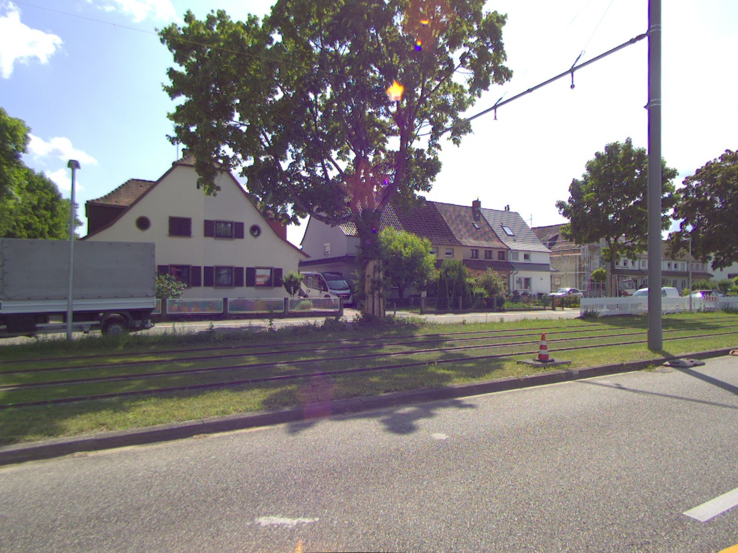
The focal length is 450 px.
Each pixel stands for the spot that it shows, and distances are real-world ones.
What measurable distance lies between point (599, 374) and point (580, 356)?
3.82ft

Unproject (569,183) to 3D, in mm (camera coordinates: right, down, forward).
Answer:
(12085, -5416, 27657)

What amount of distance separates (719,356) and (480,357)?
18.0ft

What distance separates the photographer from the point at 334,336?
43.6 feet

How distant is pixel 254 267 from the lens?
96.6 ft

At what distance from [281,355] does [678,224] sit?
132 feet

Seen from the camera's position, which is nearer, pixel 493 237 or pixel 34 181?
pixel 34 181

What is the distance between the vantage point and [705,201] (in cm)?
3520

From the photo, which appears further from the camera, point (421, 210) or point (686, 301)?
point (421, 210)

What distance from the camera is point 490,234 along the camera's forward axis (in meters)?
48.4

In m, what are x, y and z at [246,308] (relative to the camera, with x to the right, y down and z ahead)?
(-6.24, 1.55, 22.96)

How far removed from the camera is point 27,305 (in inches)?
465

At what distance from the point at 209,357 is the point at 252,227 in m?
22.2

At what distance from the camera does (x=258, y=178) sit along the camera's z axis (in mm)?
17435

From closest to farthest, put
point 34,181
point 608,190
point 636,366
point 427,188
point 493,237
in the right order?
1. point 636,366
2. point 427,188
3. point 608,190
4. point 34,181
5. point 493,237

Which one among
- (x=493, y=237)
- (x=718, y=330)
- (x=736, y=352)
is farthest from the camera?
(x=493, y=237)

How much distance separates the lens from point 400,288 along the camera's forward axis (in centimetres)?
3650

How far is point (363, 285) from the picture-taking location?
18.0 metres

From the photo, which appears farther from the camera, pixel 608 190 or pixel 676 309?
pixel 676 309

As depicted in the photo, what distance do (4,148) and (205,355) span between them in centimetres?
837

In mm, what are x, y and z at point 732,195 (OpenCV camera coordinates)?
(25994, -5601, 33053)

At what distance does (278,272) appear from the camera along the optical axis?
2997 centimetres

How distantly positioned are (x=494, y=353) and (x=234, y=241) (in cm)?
2195
